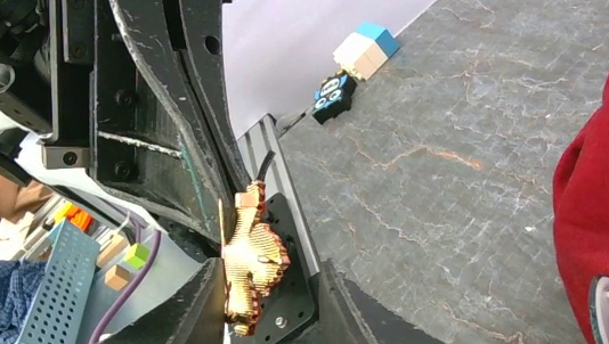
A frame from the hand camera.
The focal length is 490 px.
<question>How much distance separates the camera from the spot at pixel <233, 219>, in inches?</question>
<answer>6.3</answer>
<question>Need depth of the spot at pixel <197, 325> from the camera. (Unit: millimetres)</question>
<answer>91</answer>
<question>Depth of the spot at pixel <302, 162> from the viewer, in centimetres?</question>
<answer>61.2</answer>
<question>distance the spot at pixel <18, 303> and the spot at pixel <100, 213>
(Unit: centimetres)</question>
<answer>20.3</answer>
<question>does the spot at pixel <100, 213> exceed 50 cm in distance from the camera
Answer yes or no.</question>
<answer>Yes.</answer>
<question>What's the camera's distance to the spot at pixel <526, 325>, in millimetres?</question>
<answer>309</answer>
